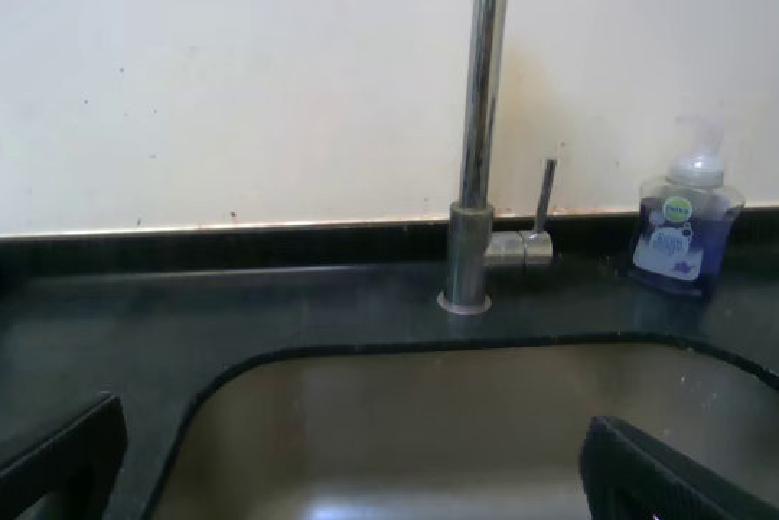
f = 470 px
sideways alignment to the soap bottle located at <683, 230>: 28cm to the right
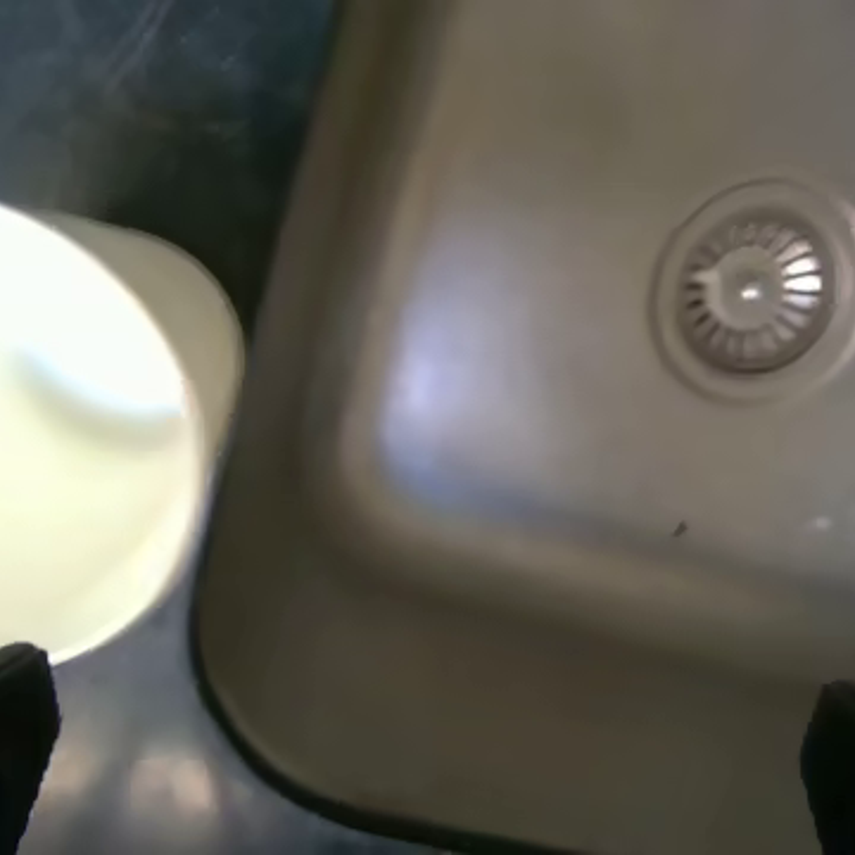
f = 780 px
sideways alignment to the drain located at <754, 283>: 8cm to the right
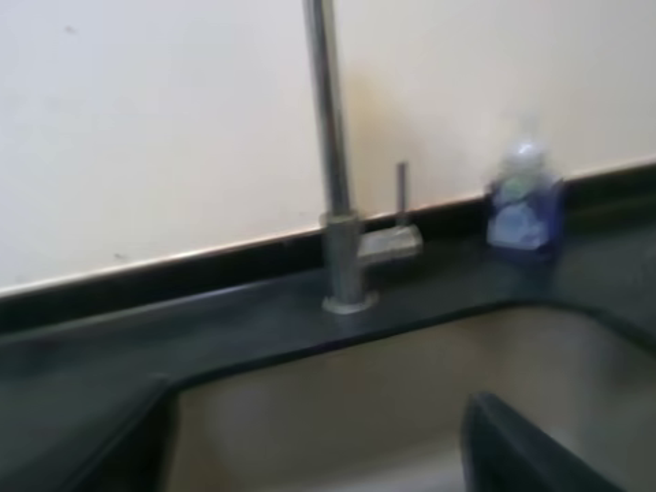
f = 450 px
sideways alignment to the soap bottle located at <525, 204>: 20cm to the right
